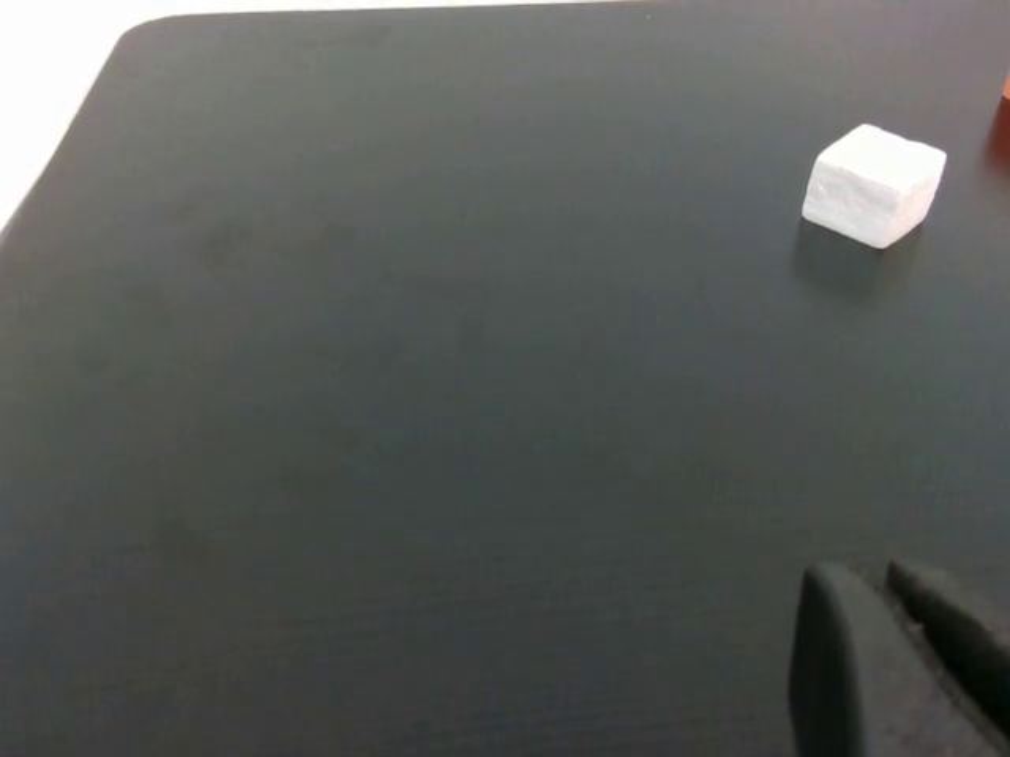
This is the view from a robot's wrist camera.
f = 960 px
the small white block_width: 0.044 m
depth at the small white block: 0.341 m
